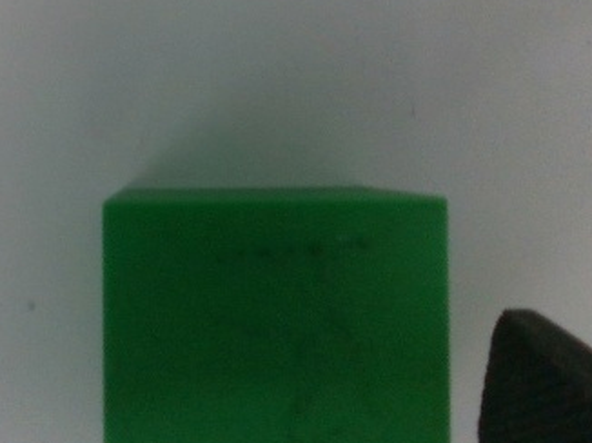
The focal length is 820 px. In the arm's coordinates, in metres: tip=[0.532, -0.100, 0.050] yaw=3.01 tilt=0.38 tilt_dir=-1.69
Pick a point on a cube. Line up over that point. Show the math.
Cube: at (275, 331)
Spot straight below the gripper: (235, 375)
Error right in the image ≈ 0.006 m
Error up in the image ≈ 0.007 m
Image right, in the arm's axes = (cos(yaw), sin(yaw)) = (cos(3.01), sin(3.01)) = (-0.991, 0.131)
Image up, in the arm's axes = (-sin(yaw), cos(yaw)) = (-0.131, -0.991)
Move = error right * image right + error up * image up = 0.006 * (-0.991, 0.131) + 0.007 * (-0.131, -0.991) = (-0.007, -0.006) m
New position = tip + move = (0.532, -0.100) + (-0.007, -0.006) = (0.525, -0.106) m
Distance to move = sqrt((-0.007)^2 + (-0.006)^2) = 0.009 m
Lined up before the move (within 0.02 m)? 0.009 < 0.02, so yes
